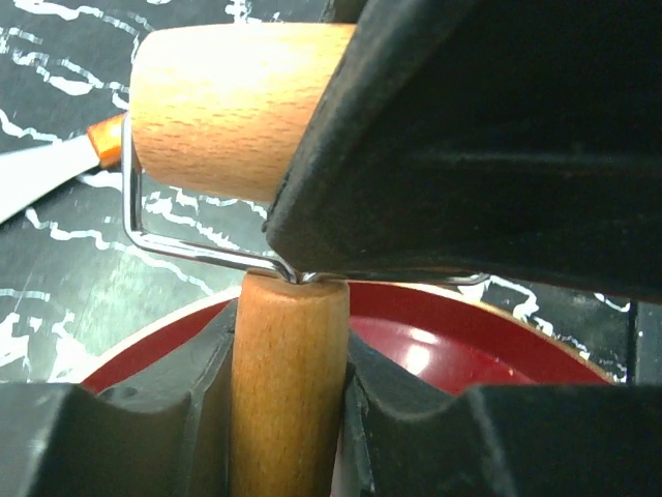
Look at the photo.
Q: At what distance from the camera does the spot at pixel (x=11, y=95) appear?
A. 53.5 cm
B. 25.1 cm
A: B. 25.1 cm
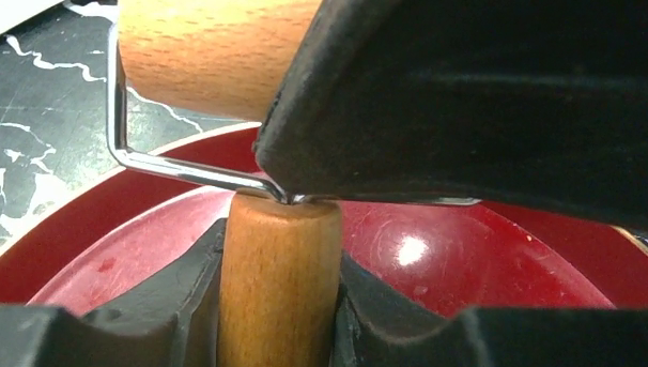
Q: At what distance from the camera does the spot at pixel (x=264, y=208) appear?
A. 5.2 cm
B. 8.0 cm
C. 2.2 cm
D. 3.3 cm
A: B. 8.0 cm
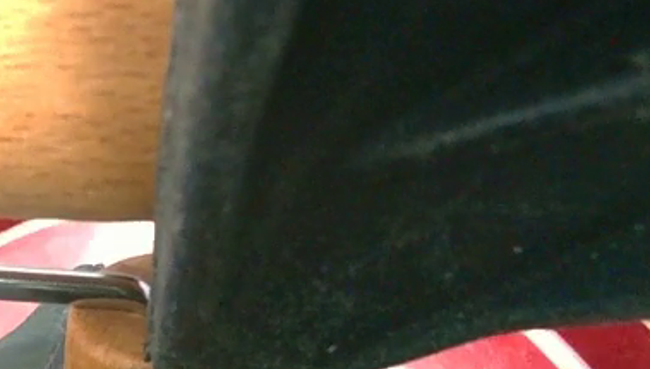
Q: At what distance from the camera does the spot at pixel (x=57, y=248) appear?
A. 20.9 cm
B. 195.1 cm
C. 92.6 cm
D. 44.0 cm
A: A. 20.9 cm
